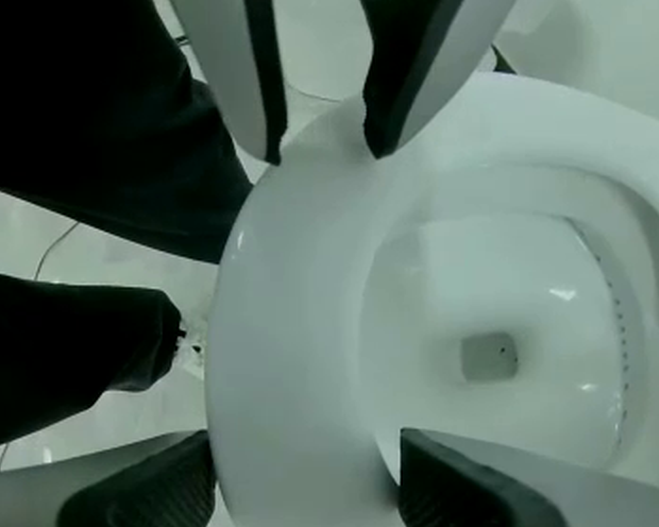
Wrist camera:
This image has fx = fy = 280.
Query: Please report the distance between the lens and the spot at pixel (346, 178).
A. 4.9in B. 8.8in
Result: A
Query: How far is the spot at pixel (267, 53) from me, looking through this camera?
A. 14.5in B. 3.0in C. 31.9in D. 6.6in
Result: B
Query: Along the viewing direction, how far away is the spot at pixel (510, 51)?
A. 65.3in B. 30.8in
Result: B
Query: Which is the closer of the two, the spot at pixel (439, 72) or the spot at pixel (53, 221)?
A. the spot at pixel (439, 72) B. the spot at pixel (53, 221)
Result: A
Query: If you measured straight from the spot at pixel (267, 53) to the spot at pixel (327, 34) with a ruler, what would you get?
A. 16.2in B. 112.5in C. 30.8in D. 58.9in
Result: C
